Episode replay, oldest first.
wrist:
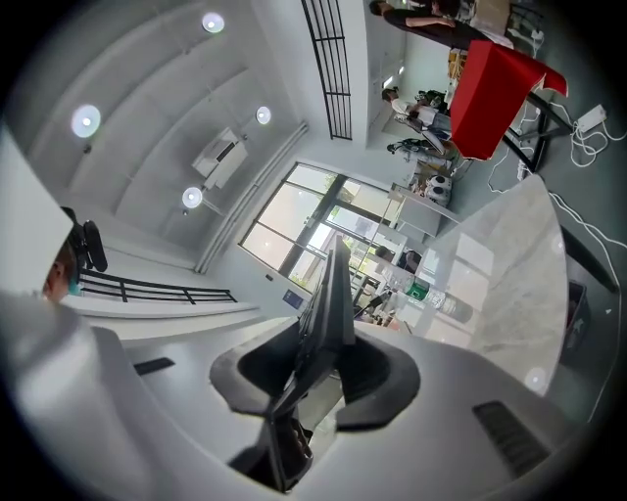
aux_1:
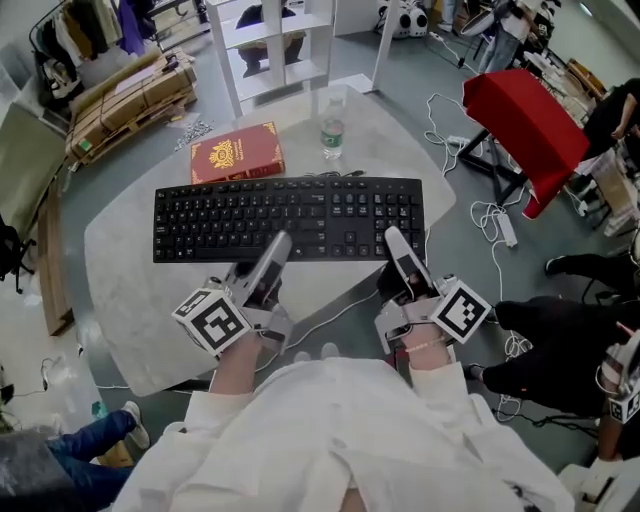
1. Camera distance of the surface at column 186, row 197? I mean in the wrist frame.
1.81m
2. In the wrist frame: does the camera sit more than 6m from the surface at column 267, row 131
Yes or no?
no
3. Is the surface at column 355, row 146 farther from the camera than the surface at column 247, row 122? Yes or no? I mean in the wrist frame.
yes
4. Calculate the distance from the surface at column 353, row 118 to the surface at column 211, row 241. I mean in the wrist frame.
3.98m
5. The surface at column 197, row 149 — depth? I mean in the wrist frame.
1.77m
